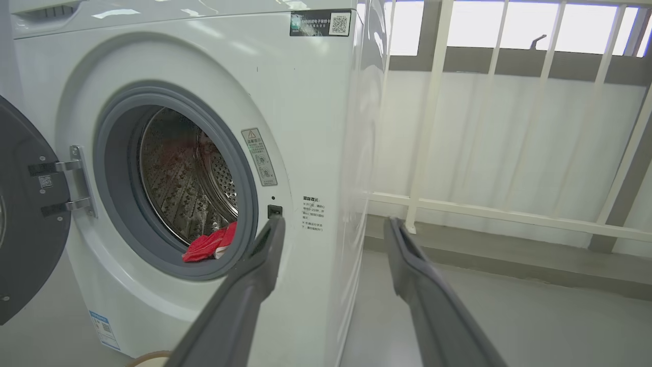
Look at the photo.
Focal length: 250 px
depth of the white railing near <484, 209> 110.6 centimeters.
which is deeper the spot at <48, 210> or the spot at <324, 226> The spot at <48, 210>.
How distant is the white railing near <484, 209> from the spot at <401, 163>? 41.9 centimeters.
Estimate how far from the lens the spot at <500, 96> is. 102.4 centimeters.
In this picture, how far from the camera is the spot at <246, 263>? 7.8 centimeters.
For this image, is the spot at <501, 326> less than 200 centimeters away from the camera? Yes.
